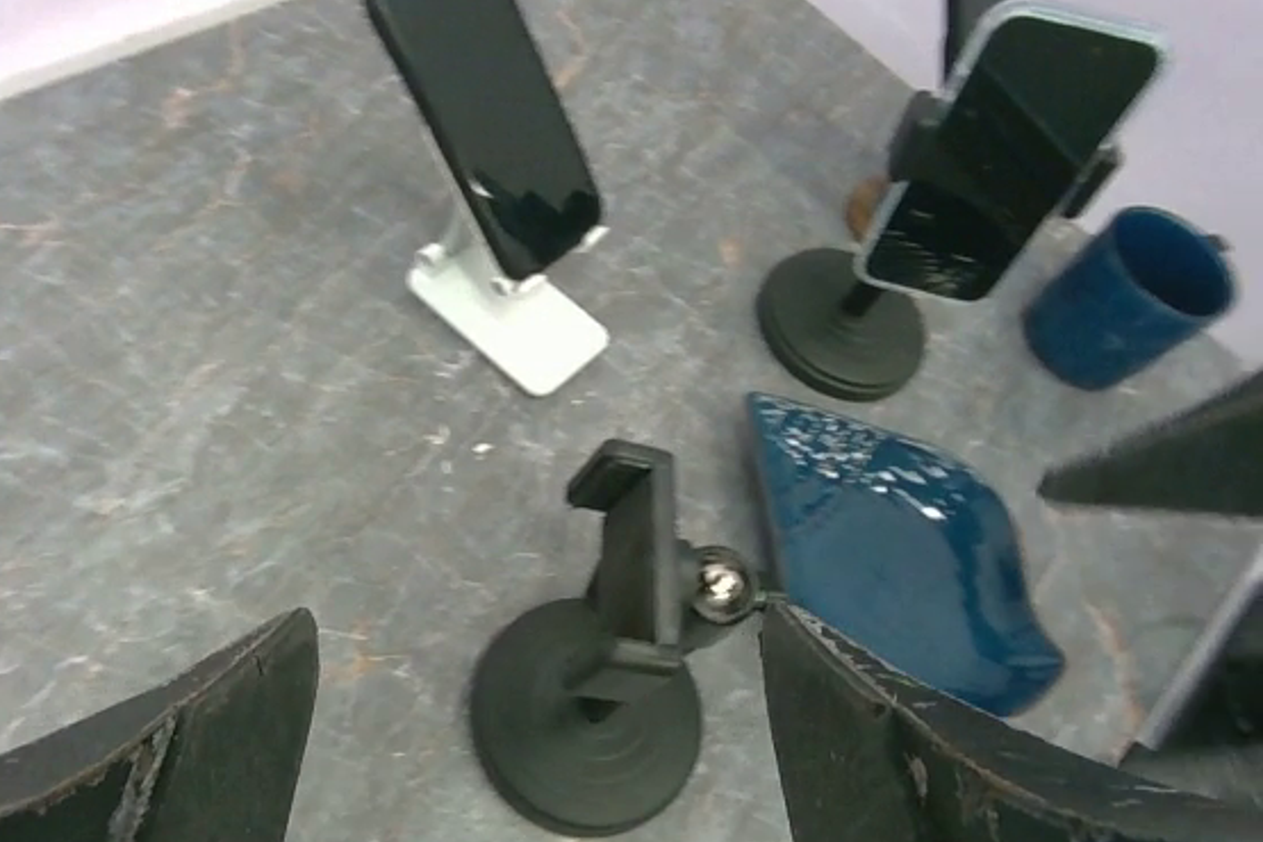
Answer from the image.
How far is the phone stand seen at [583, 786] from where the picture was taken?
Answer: 40.1 centimeters
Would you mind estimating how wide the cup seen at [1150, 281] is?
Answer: 8.1 centimeters
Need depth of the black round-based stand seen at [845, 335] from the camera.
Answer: 54.9 centimeters
